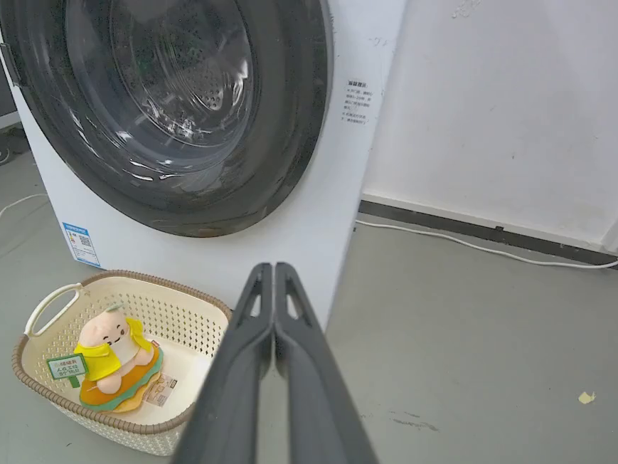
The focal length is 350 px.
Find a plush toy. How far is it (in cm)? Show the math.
Location: (122, 356)
Opposite edges: (113, 306), (125, 411)
Size in pixels = sqrt((125 - 113)^2 + (411 - 306)^2) = 106 px
Physical size ≈ 17.2 cm
Distance = focal length * physical size / size in pixels = 350 * 17.2 / 106 = 56.8 cm
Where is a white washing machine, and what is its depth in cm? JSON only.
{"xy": [198, 102], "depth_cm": 51.5}
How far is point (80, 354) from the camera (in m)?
0.501
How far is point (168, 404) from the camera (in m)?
0.590
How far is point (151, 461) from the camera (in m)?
0.527
